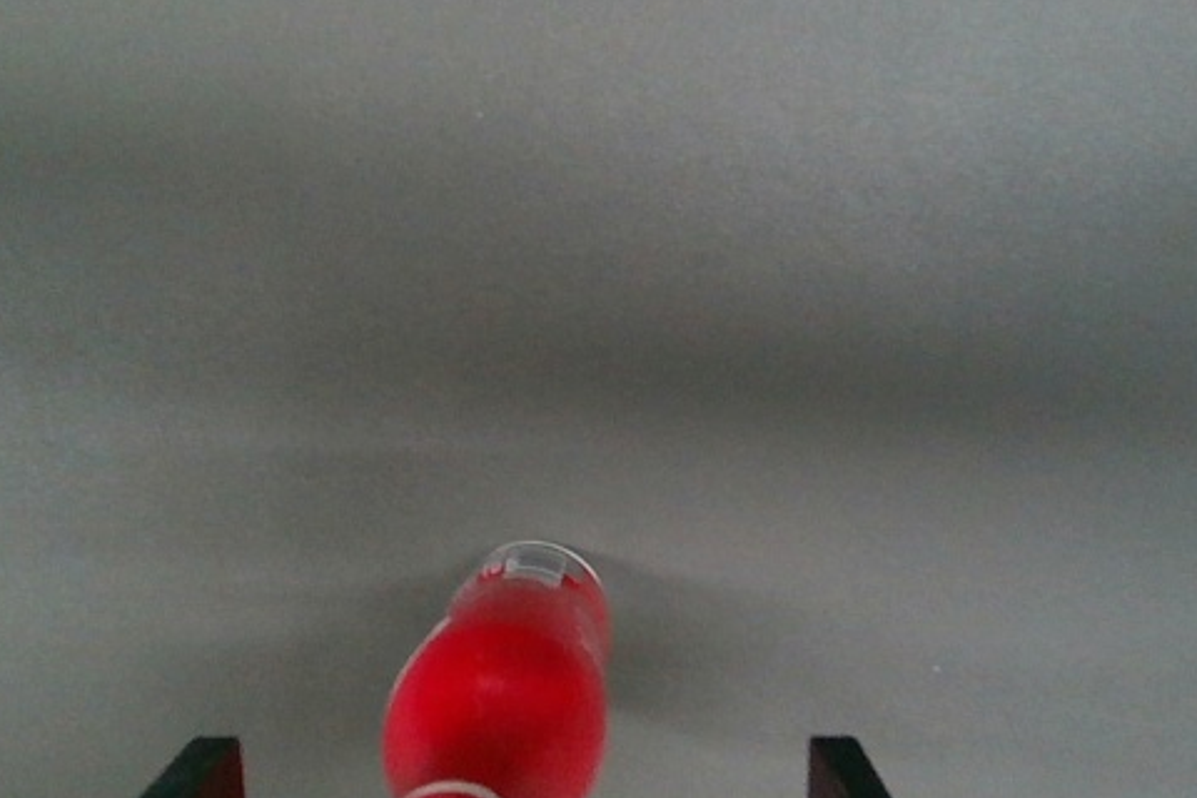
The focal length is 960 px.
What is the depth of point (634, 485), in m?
0.32
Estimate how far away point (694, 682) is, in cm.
32.7
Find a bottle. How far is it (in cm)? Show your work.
Pixel: (495, 736)
Edge pixels: (381, 752), (590, 788)
Apparent size = √((590 - 381)² + (788 - 752)²) = 212 px
Actual size ≈ 4.4 cm
Depth = focal length × actual size / apparent size = 960 × 4.4 / 212 = 19.9 cm
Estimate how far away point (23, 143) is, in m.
0.32
